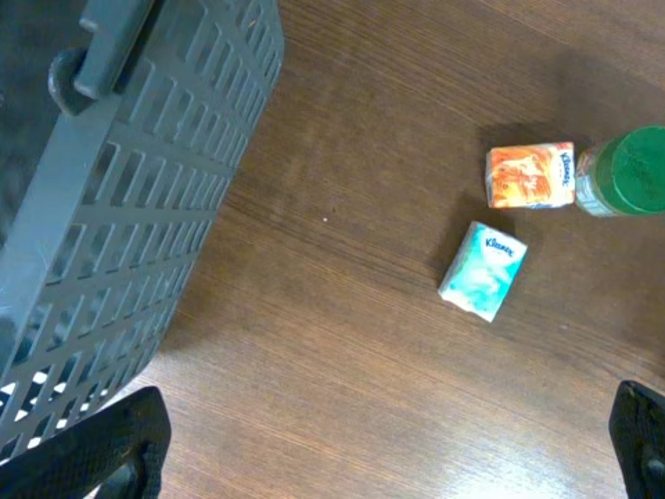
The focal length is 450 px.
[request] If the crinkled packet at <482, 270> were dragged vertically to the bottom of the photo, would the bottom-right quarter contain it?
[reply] yes
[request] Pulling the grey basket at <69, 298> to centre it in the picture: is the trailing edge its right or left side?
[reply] left
